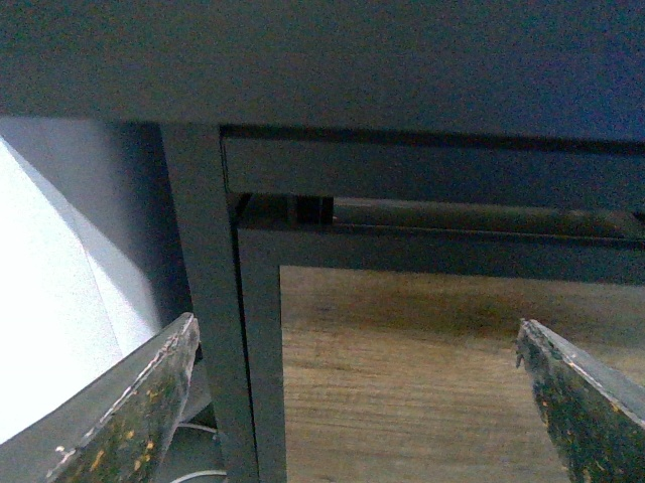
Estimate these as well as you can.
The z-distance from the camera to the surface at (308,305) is 28 centimetres.
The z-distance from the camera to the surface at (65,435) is 6 centimetres.
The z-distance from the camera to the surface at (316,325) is 29 centimetres.
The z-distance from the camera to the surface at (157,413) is 8 centimetres.
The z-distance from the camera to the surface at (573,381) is 8 centimetres.
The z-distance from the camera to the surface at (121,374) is 7 centimetres.
